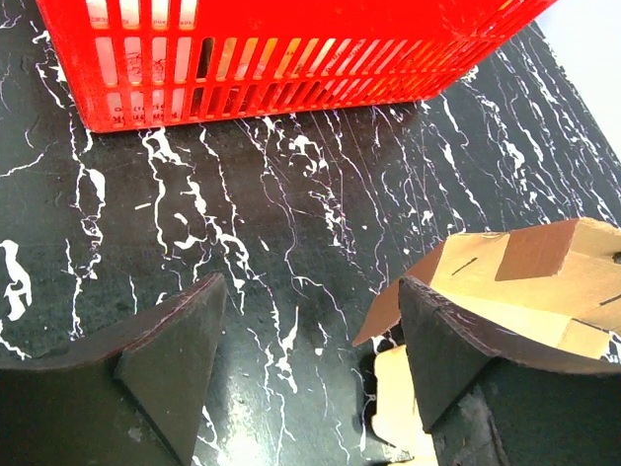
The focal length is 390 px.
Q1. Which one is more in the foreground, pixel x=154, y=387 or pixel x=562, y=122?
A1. pixel x=154, y=387

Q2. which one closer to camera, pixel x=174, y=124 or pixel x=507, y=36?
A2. pixel x=174, y=124

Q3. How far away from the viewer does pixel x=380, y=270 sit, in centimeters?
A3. 35.5 cm

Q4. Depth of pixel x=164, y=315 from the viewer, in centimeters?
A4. 10.1 cm

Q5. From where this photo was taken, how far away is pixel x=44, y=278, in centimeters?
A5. 24.9 cm

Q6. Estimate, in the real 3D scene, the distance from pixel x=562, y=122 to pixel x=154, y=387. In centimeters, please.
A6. 70.0 cm

